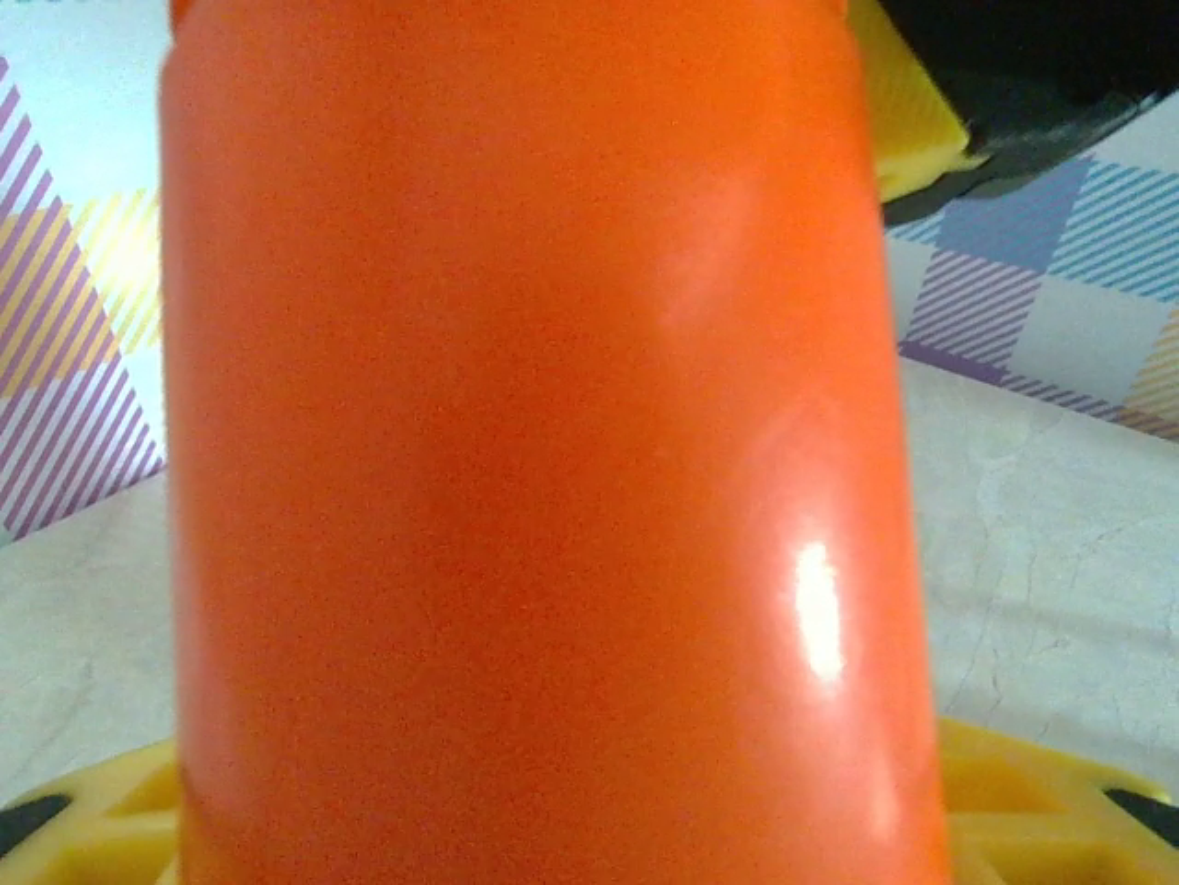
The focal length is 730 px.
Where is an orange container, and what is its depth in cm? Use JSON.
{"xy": [549, 600], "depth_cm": 4.9}
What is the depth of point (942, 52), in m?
0.074
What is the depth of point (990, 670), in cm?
34.9
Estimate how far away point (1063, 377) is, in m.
0.599
